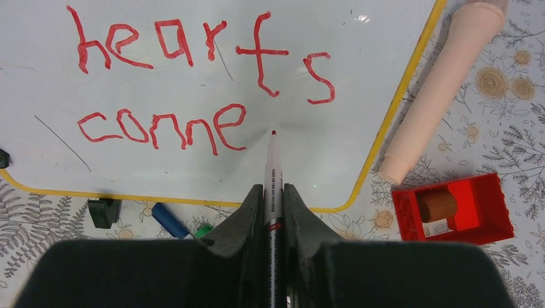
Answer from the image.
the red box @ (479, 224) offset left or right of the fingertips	Right by 20.8 cm
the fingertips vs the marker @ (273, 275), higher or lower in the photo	Higher
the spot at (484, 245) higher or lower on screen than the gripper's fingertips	Lower
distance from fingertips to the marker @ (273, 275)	6.3 cm
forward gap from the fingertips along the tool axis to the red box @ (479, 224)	4.4 cm
